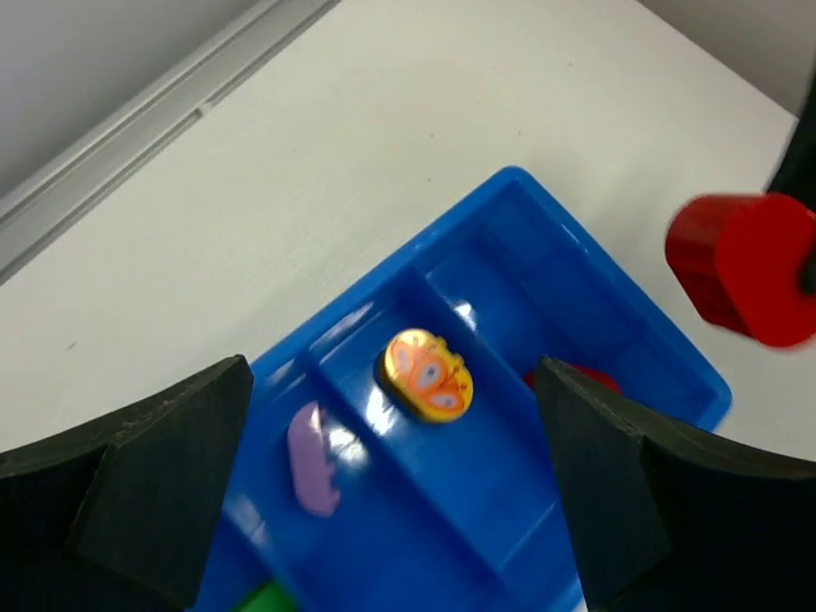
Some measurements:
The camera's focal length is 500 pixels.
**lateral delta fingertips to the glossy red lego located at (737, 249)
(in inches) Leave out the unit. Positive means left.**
-4.8

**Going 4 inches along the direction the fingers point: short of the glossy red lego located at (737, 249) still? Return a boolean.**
false

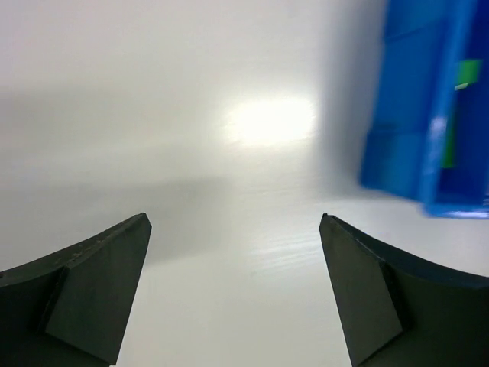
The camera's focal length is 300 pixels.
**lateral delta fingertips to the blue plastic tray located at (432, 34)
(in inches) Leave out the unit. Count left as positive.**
-5.5

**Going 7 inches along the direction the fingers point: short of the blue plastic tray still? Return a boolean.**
false

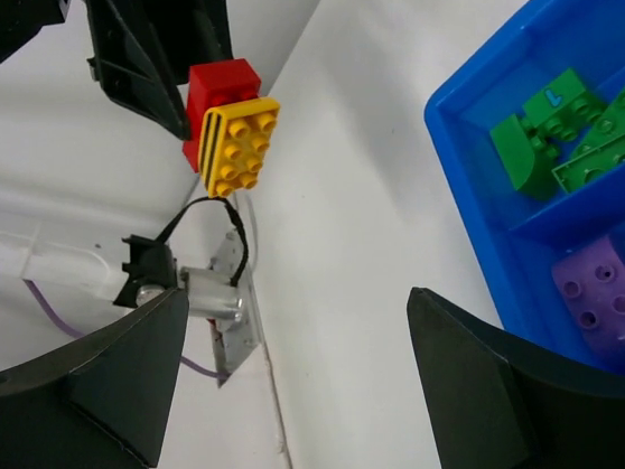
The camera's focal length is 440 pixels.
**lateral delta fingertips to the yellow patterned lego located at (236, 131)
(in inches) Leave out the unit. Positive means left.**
+1.2

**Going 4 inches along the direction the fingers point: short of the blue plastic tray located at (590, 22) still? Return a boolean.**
true

